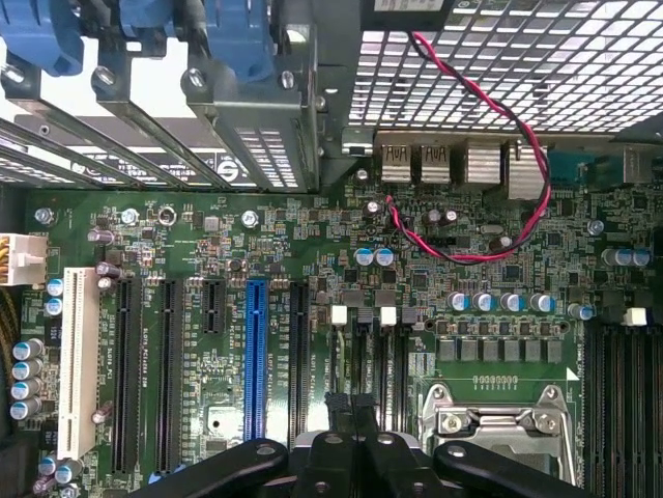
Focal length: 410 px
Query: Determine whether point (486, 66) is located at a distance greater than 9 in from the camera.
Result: Nope
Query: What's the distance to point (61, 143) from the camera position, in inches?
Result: 5.1 in
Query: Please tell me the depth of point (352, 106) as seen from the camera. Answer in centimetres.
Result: 14.4 cm
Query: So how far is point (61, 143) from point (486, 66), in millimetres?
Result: 131 mm
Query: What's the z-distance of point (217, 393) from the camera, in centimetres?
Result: 19.7 cm
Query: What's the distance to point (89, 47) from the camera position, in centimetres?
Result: 8.8 cm
